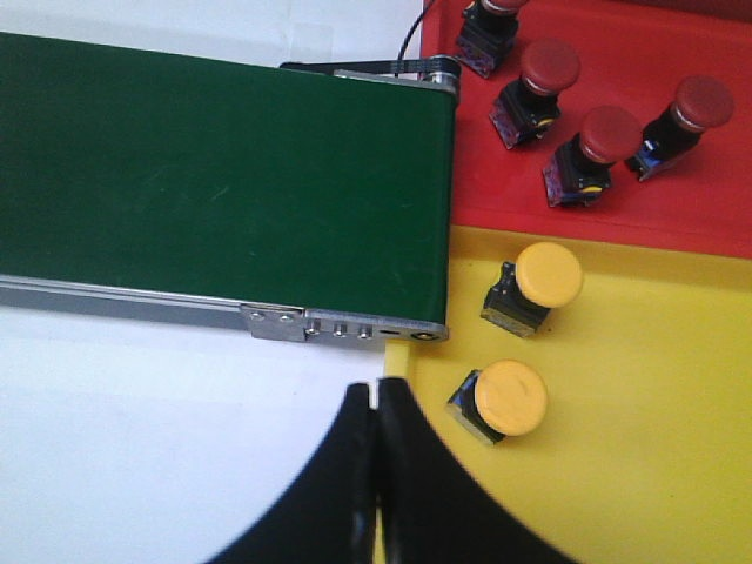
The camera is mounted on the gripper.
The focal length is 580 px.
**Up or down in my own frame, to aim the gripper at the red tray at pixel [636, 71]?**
Move the gripper up.

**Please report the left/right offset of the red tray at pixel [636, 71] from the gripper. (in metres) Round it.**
Probably 0.20 metres right.

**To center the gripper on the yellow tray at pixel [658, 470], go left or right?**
Hmm, right.

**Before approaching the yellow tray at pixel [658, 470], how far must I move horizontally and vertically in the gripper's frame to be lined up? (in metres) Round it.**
Shift 0.17 metres right and 0.17 metres down.

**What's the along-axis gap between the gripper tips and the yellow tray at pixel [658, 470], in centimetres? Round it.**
Still 20 centimetres.

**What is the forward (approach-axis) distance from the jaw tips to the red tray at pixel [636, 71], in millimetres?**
Something like 396 millimetres.

